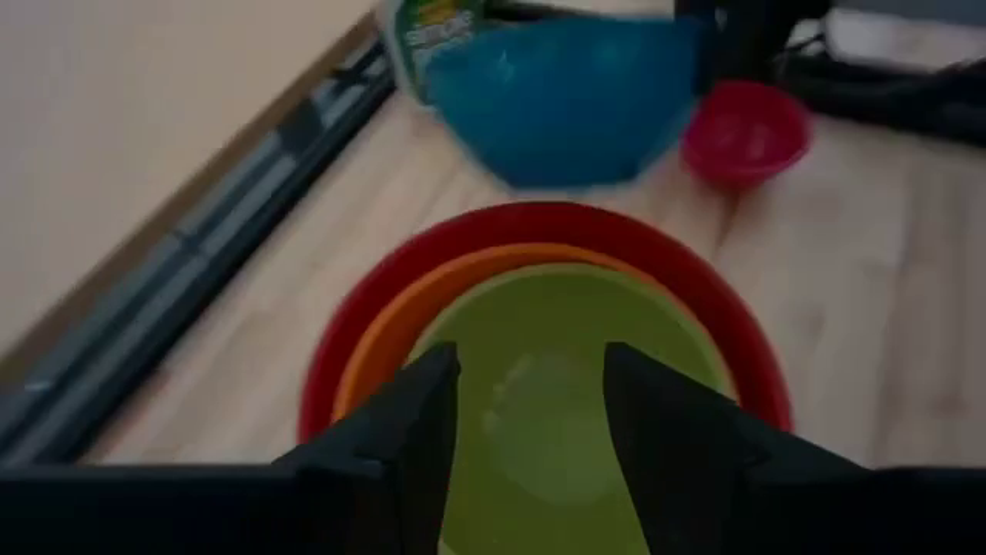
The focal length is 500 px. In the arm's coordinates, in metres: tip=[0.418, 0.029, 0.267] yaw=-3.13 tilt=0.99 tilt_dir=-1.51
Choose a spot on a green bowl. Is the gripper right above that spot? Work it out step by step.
Green bowl: at (539, 498)
Where the gripper would land: (546, 538)
Offset right in the picture ~ -0.004 m
Offset up in the picture ~ 0.024 m
Picture right, in the arm's axes = (cos(yaw), sin(yaw)) = (cos(-3.13), sin(-3.13)) = (-1.000, -0.012)
Picture up, in the arm's axes = (-sin(yaw), cos(yaw)) = (0.012, -1.000)
Move = offset right * picture right + offset up * picture up = -0.004 * (-1.000, -0.012) + 0.024 * (0.012, -1.000) = (0.004, -0.024) m
New position = tip + move = (0.418, 0.029) + (0.004, -0.024) = (0.422, 0.005) m
Distance to move = sqrt(0.004**2 + (-0.024)**2) = 0.024 m
Lined up (within 0.02 m)? 0.024 >= 0.02, so no
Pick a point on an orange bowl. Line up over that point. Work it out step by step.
Orange bowl: at (385, 346)
Where the gripper would land: (546, 538)
Offset right in the picture ~ -0.093 m
Offset up in the picture ~ 0.101 m
Picture right, in the arm's axes = (cos(yaw), sin(yaw)) = (cos(-3.13), sin(-3.13)) = (-1.000, -0.012)
Picture up, in the arm's axes = (-sin(yaw), cos(yaw)) = (0.012, -1.000)
Move = offset right * picture right + offset up * picture up = -0.093 * (-1.000, -0.012) + 0.101 * (0.012, -1.000) = (0.094, -0.100) m
New position = tip + move = (0.418, 0.029) + (0.094, -0.100) = (0.512, -0.071) m
Distance to move = sqrt(0.094**2 + (-0.100)**2) = 0.137 m
Lined up already (within 0.02 m)? 0.137 >= 0.02, so no
